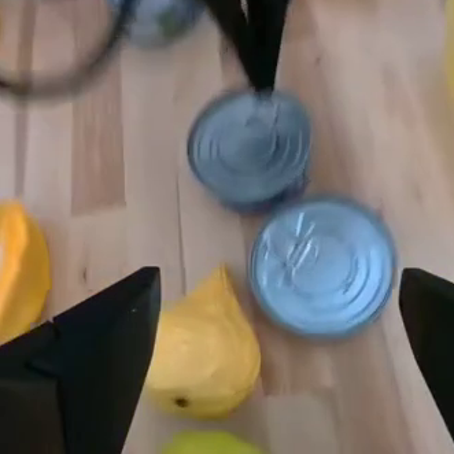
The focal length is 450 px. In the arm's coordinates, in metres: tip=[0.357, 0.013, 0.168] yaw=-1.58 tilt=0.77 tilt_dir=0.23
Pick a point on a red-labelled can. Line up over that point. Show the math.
Red-labelled can: pixel (323, 268)
Spot straight below the gripper: (322, 348)
Error right in the image ≈ 0.005 m
Error up in the image ≈ 0.043 m
Image right, in the arm's axes = (cos(yaw), sin(yaw)) = (cos(-1.58), sin(-1.58)) = (-0.009, -1.000)
Image up, in the arm's axes = (-sin(yaw), cos(yaw)) = (1.000, -0.009)
Move = error right × image right + error up × image up = 0.005 × (-0.009, -1.000) + 0.043 × (1.000, -0.009) = (0.043, -0.005) m
Target = tip + move = (0.357, 0.013) + (0.043, -0.005) = (0.400, 0.008) m
Length of the move = √(0.043² + (-0.005)²) = 0.043 m
Lined up to begin with (within 0.02 m)? 0.043 ≥ 0.02, so no
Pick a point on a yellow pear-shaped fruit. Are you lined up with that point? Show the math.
Yellow pear-shaped fruit: pixel (202, 347)
Spot straight below the gripper: (322, 348)
Error right in the image ≈ -0.059 m
Error up in the image ≈ -0.004 m
Image right, in the arm's axes = (cos(yaw), sin(yaw)) = (cos(-1.58), sin(-1.58)) = (-0.009, -1.000)
Image up, in the arm's axes = (-sin(yaw), cos(yaw)) = (1.000, -0.009)
Move = error right × image right + error up × image up = -0.059 × (-0.009, -1.000) + (-0.004) × (1.000, -0.009) = (-0.003, 0.059) m
Target = tip + move = (0.357, 0.013) + (-0.003, 0.059) = (0.354, 0.072) m
Length of the move = √((-0.003)² + 0.059²) = 0.059 m
Lined up (within 0.02 m)? 0.059 ≥ 0.02, so no
